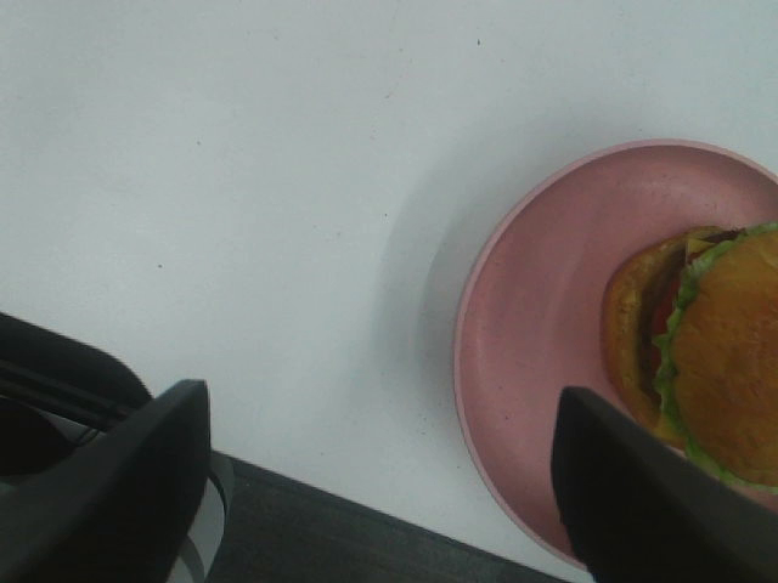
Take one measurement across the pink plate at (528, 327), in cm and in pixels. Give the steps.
Actual size ≈ 18.2 cm
Opposite edges: (485, 480), (685, 141)
Size in the image = √((685 − 485)² + (480 − 141)²) = 394 px
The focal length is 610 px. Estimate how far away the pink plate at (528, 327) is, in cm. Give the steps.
Depth = focal length × actual size / size in the image = 610 × 18.2 / 394 = 28.2 cm
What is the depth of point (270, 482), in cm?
28.7
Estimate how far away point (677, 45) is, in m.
0.32
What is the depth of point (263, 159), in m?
0.28
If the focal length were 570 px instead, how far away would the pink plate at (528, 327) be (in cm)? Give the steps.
Depth = focal length × actual size / size in the image = 570 × 18.2 / 394 = 26.3 cm
